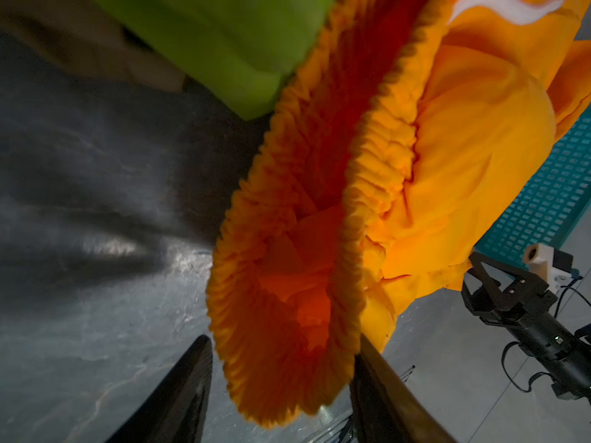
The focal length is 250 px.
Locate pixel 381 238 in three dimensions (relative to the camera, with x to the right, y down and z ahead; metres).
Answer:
(0.042, 0.008, 0.126)

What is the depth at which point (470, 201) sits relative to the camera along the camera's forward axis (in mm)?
136

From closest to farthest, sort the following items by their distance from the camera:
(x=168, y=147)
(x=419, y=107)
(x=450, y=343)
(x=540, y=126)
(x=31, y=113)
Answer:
(x=31, y=113) → (x=168, y=147) → (x=419, y=107) → (x=540, y=126) → (x=450, y=343)

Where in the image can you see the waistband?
[283, 268]

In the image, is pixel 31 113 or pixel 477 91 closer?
pixel 31 113

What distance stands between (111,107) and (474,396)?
96.1 centimetres

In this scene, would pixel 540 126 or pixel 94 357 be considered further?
pixel 540 126

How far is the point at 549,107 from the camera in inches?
4.98

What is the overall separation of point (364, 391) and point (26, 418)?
124 mm

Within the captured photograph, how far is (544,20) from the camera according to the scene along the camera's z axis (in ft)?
0.417

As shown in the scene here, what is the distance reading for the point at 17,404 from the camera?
0.085 metres

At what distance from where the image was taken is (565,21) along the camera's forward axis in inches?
5.26

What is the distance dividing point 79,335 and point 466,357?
0.913 meters

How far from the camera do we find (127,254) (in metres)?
0.088

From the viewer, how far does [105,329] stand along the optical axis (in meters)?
0.095

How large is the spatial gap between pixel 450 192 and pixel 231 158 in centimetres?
10.1

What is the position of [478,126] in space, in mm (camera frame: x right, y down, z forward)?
(78, -38, 110)

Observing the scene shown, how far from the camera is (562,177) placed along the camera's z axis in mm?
456
